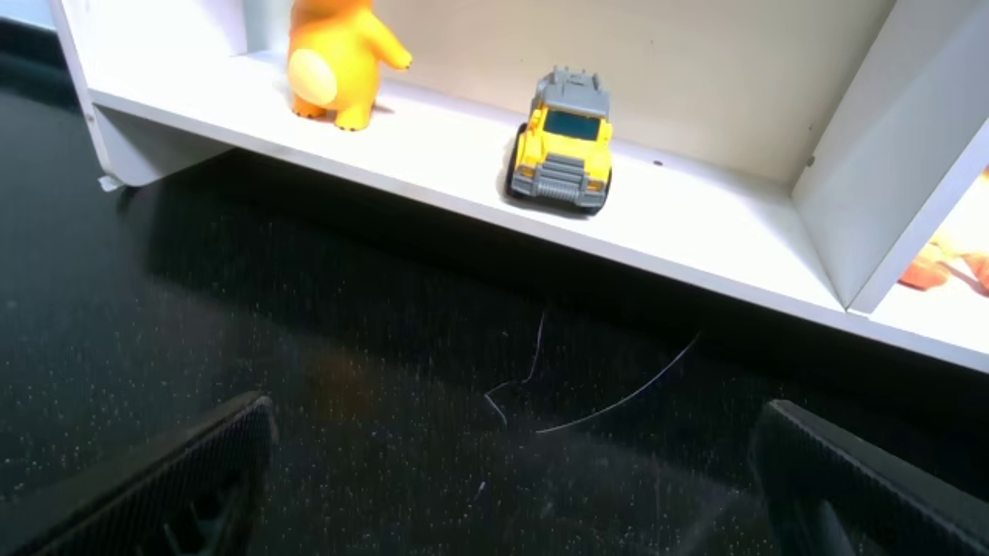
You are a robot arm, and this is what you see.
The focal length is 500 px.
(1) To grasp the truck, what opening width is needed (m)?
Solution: 0.055 metres
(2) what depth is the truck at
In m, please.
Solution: 0.292 metres
